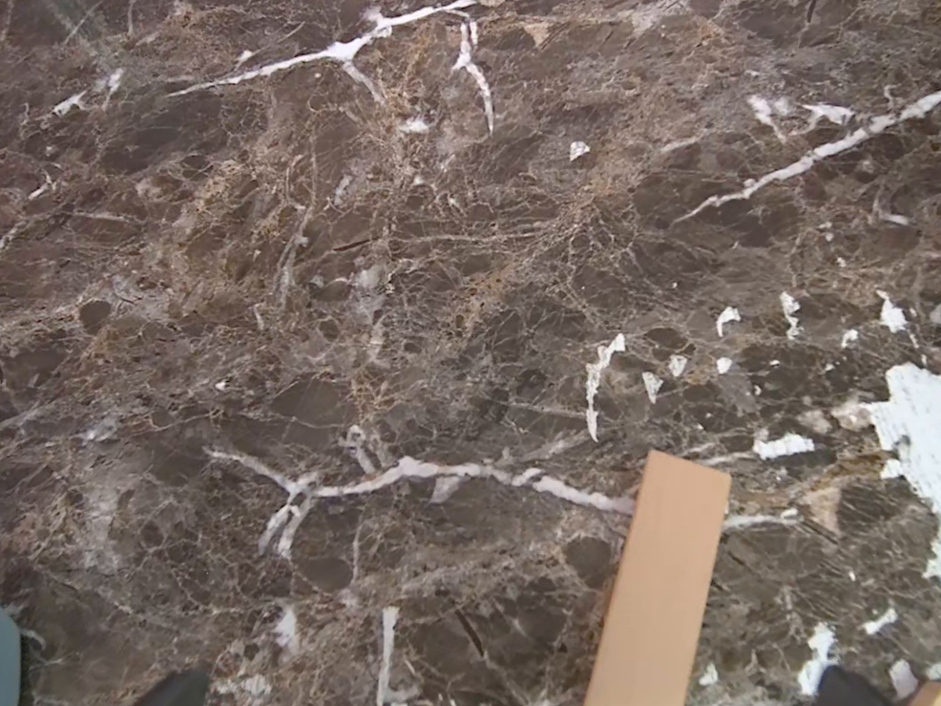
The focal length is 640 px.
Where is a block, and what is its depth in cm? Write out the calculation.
Pixel: (637, 675)
Edges: (609, 599), (701, 621)
Apparent size = sqrt((701 - 609)**2 + (621 - 599)**2) = 95 px
Real size ~ 3.0 cm
Depth = focal length * real size / apparent size = 640 * 3.0 / 95 = 20.2 cm
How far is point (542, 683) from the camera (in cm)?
21.6
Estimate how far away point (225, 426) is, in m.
0.267
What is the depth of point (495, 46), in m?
0.325
